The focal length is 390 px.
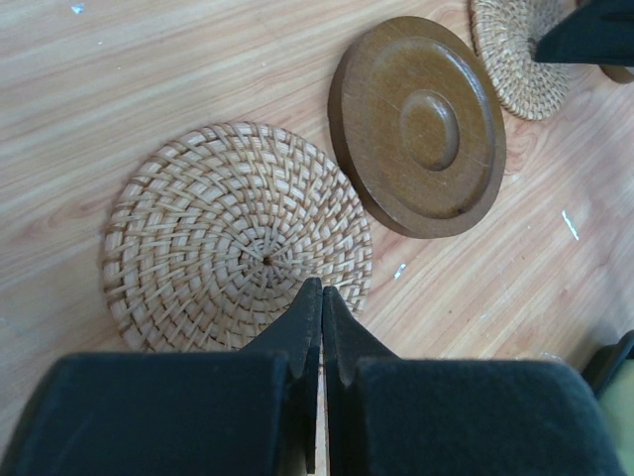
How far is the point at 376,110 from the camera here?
0.176m

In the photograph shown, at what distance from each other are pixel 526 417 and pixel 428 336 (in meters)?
0.174

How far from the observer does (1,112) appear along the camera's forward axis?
116 mm

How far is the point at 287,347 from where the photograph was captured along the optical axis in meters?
0.083

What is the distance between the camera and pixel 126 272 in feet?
0.413

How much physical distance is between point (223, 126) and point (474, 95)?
140 mm

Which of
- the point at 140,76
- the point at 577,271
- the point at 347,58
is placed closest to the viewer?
the point at 140,76

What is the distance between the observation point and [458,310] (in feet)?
0.685

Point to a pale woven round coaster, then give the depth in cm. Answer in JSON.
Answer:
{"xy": [239, 233], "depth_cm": 14.6}

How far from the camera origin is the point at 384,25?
0.584 ft

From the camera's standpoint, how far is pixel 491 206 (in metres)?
0.226

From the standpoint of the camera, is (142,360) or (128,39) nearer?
(142,360)

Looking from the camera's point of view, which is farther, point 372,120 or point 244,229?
point 372,120

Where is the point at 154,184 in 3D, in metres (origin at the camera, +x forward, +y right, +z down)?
(0.132, -0.058, -0.019)

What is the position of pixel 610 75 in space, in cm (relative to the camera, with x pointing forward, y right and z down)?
(30.0, 22.6, -13.0)

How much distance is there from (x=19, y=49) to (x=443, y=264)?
193 millimetres

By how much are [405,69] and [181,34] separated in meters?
0.102

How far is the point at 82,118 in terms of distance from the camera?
12.6 centimetres
